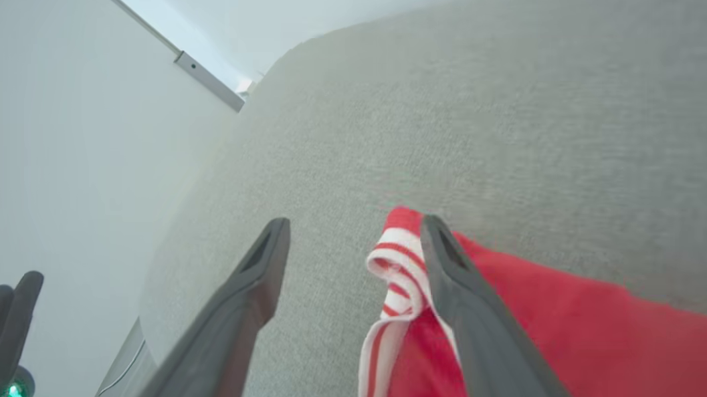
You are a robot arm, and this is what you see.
[INFO] further back: the spot at x=324, y=69 or the spot at x=267, y=379: the spot at x=324, y=69
[INFO] further back: the spot at x=453, y=133 or the spot at x=229, y=376: the spot at x=453, y=133
[INFO] further back: the spot at x=476, y=134 or the spot at x=329, y=222: the spot at x=329, y=222
[INFO] camera depth of the spot at x=632, y=342: 10 cm
[INFO] the spot at x=229, y=376 distance from the spot at x=324, y=69: 39 cm
